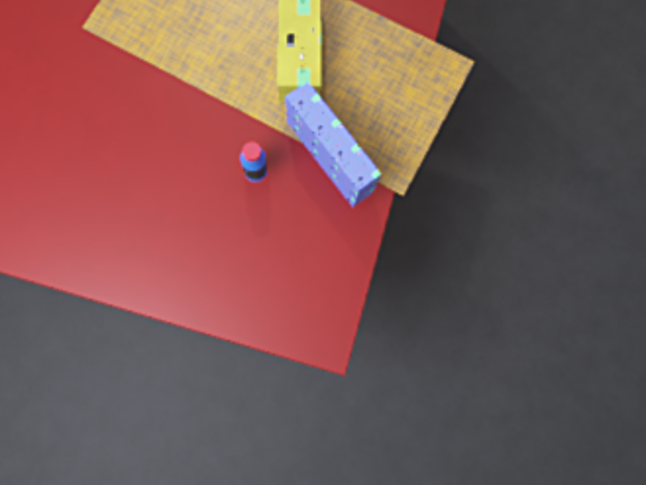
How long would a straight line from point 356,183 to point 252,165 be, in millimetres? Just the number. 180
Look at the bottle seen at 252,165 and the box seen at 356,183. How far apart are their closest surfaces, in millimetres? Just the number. 80
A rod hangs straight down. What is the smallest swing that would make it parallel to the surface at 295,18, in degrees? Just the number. 90
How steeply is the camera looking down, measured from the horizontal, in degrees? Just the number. 79
